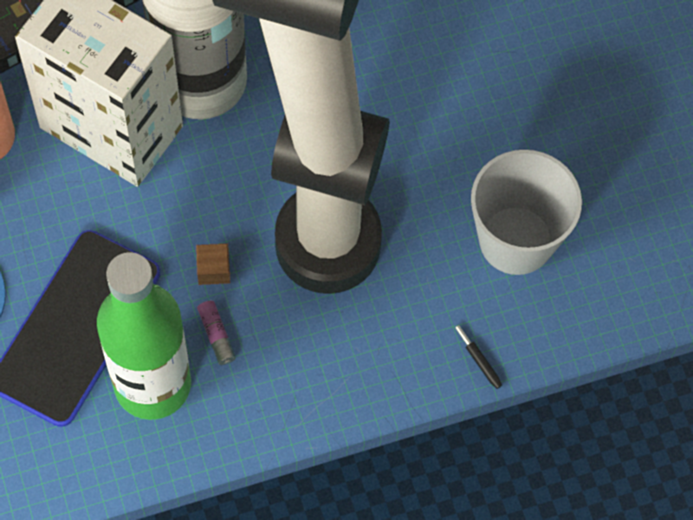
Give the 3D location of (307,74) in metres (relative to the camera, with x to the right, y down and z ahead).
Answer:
(-0.022, -0.107, 1.200)

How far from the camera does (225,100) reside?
1674 mm

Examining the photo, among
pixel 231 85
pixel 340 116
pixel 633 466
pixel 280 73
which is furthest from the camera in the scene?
pixel 633 466

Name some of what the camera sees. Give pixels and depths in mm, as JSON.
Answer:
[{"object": "battery", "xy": [216, 333], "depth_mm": 1607}, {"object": "phone", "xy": [63, 334], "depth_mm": 1610}]

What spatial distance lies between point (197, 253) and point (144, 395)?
13.7cm

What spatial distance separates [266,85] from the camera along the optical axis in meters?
1.703

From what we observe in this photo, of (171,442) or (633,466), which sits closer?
(171,442)

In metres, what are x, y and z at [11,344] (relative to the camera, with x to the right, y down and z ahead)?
(-0.259, 0.065, 1.607)

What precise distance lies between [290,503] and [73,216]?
88.2 cm

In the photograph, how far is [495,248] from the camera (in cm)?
158.7

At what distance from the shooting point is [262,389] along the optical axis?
63.20 inches

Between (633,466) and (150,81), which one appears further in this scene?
(633,466)

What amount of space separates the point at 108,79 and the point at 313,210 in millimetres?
178

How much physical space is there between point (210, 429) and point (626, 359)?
32.8cm

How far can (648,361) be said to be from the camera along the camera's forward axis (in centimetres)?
164.1

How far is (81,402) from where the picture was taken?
1591 millimetres

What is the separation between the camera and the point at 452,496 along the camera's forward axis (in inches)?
97.22

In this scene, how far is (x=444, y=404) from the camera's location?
1604mm
